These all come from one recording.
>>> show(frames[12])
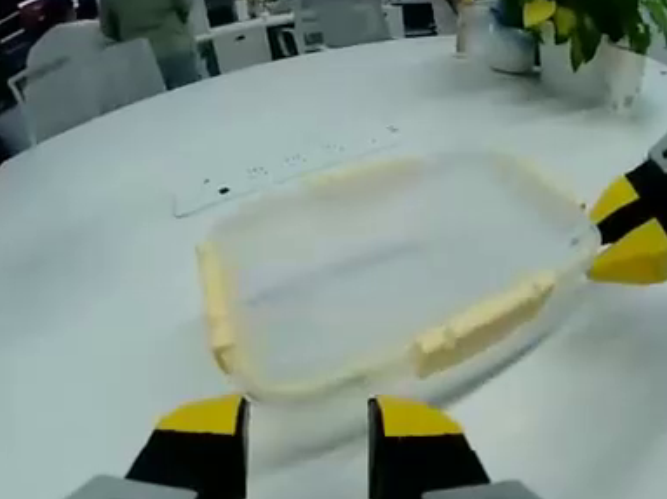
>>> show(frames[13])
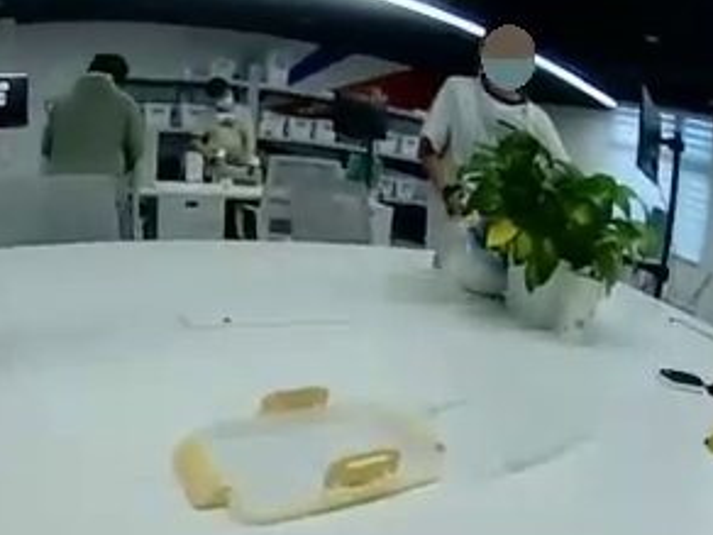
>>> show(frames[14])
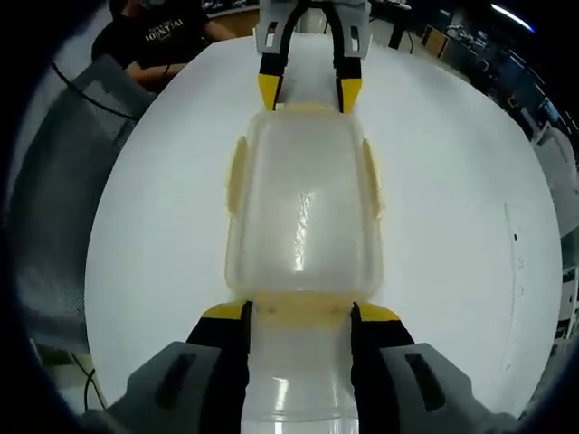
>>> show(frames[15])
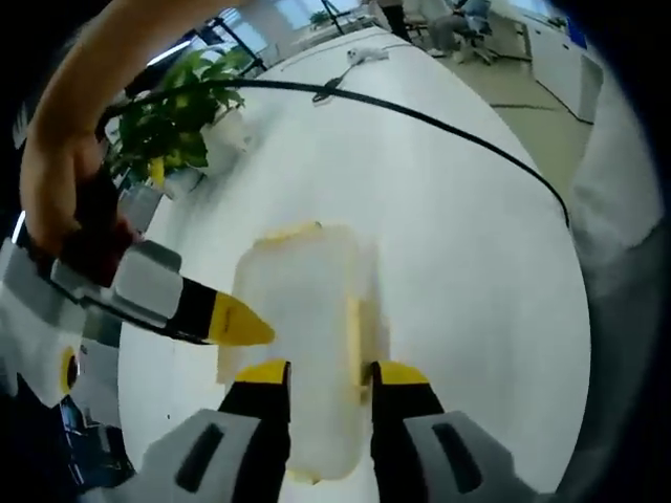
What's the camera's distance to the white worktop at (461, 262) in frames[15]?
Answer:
6.6in
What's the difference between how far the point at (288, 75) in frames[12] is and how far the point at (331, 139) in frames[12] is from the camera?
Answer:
11.6in
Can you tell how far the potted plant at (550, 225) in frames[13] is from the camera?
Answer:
33.3in
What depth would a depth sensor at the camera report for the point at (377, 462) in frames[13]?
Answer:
12.5in
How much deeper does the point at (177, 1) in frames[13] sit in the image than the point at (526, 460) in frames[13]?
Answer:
186.5in
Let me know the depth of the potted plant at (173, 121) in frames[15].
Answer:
11.3in
